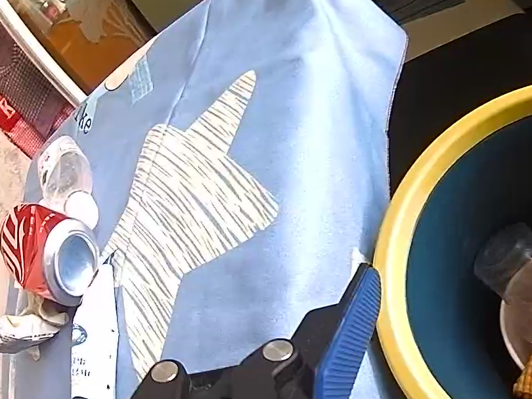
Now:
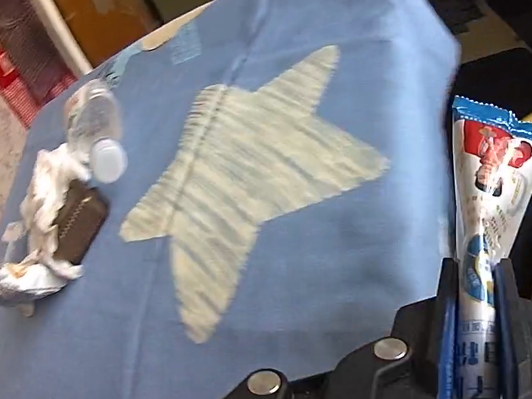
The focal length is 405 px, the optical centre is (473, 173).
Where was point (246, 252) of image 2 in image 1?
[172, 304]
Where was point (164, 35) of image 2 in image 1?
[124, 72]
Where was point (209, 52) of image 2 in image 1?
[158, 87]
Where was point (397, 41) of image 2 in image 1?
[309, 58]
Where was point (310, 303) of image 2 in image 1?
[215, 357]
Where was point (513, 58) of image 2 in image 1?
[510, 25]
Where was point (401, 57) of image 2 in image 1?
[310, 76]
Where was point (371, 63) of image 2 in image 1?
[281, 88]
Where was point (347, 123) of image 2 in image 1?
[252, 162]
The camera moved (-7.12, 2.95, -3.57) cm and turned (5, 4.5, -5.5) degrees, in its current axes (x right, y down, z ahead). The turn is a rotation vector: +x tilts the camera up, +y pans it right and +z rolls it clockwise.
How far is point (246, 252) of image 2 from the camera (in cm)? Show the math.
In image 1: (172, 304)
Lens distortion: too large to triangulate
Depth ≈ 19.1 cm
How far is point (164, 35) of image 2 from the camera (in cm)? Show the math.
In image 1: (124, 72)
Lens distortion: too large to triangulate
Depth ≈ 35.5 cm
